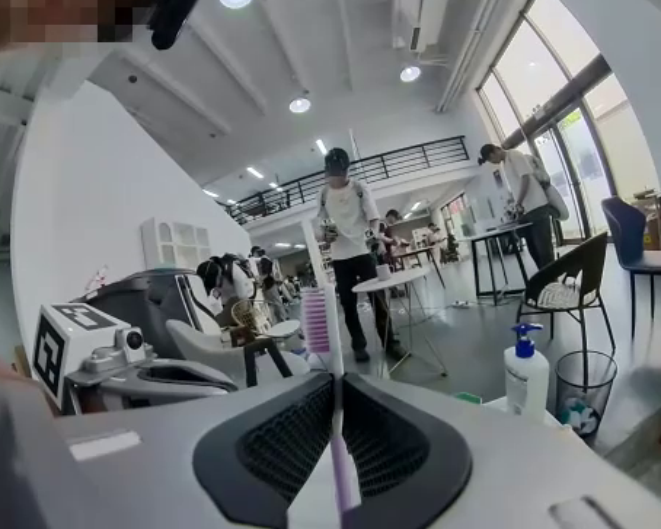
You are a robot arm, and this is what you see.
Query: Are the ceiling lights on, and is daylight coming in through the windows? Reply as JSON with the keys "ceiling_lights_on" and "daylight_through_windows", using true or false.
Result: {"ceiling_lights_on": true, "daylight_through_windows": true}
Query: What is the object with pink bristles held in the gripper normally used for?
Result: It is normally used for brushing teeth.
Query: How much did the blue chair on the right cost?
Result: The photo can't show what the blue chair cost, so I can't tell.
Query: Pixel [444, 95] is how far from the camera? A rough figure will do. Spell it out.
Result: Four hundred seventy-seven centimetres.
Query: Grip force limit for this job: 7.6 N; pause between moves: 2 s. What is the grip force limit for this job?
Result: The grip force limit is 7.6 N.
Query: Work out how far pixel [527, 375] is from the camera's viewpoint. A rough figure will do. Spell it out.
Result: Twenty-four centimetres.
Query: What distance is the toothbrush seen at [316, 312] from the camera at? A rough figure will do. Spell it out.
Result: Eleven centimetres.
